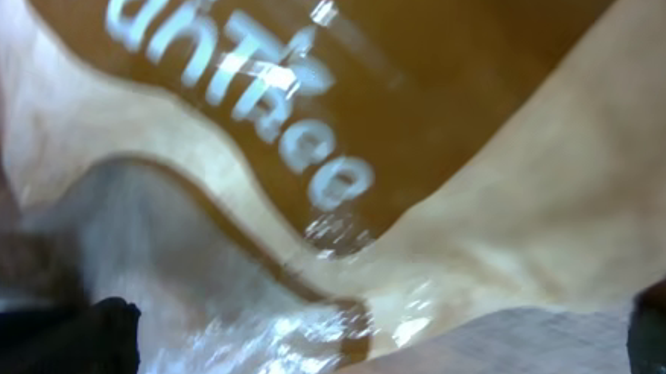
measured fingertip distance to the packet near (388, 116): 4 cm
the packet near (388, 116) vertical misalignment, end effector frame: up 4 cm
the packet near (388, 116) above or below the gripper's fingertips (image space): above
